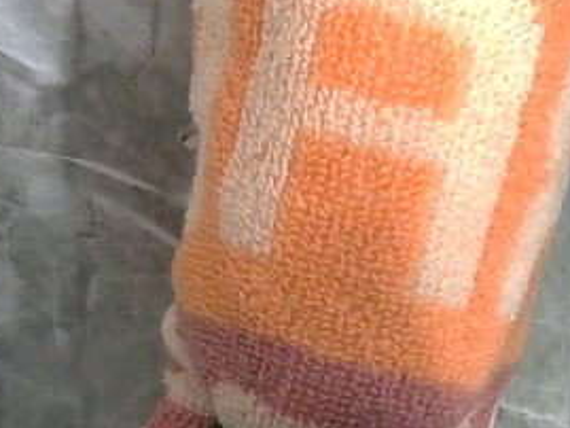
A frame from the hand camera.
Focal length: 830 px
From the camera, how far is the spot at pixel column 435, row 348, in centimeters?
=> 11.0 centimeters
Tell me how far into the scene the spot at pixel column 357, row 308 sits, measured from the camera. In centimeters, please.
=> 10.8 centimeters
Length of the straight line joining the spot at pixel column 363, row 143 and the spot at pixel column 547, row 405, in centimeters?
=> 11.9 centimeters
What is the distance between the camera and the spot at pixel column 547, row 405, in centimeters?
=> 19.4 centimeters
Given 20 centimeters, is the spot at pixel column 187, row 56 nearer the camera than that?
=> yes
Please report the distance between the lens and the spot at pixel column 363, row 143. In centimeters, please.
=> 10.5 centimeters
